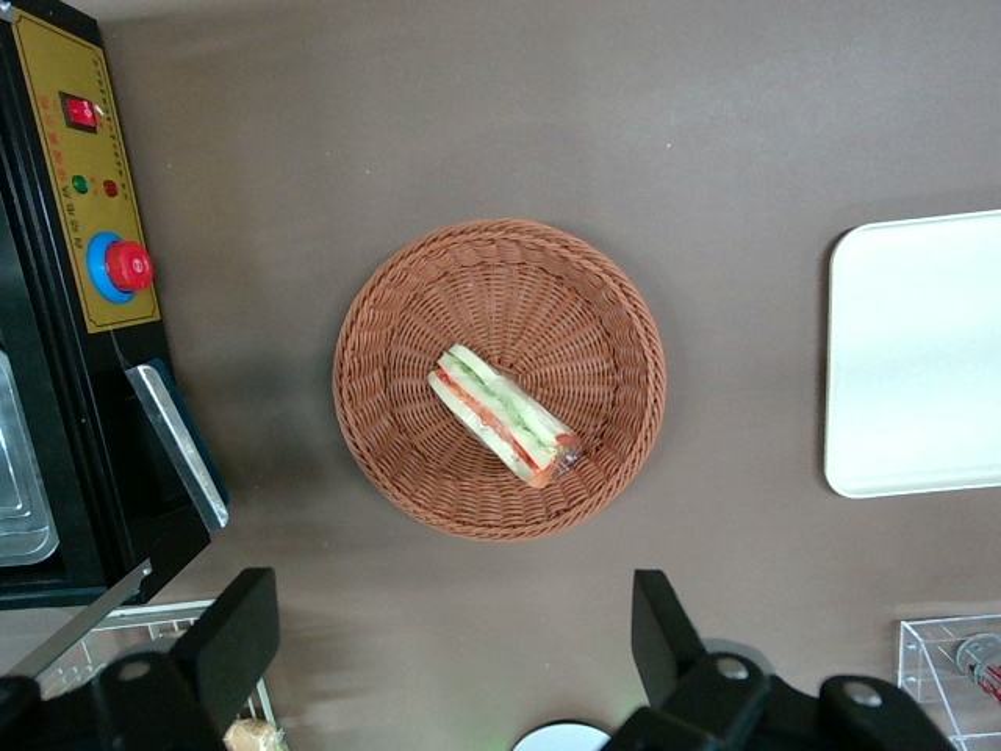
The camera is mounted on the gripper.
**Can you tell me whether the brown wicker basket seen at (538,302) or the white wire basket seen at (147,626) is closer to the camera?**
The brown wicker basket

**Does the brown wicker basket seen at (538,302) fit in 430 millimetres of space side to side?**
Yes

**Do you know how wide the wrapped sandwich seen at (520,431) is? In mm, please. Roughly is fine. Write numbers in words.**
Fifty-three millimetres

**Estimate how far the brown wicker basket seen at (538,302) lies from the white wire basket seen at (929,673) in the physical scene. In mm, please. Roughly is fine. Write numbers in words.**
Five hundred ninety-two millimetres

